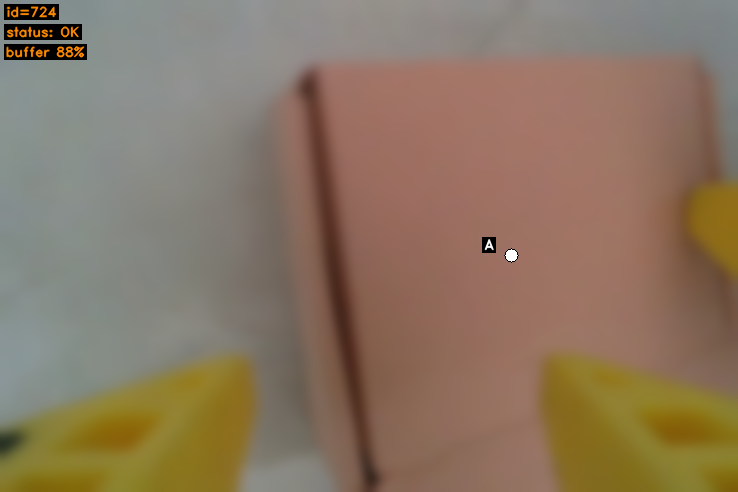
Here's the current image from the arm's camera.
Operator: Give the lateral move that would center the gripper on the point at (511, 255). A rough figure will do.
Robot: Right: 33 millimetres
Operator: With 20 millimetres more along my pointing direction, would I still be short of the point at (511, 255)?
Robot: Yes
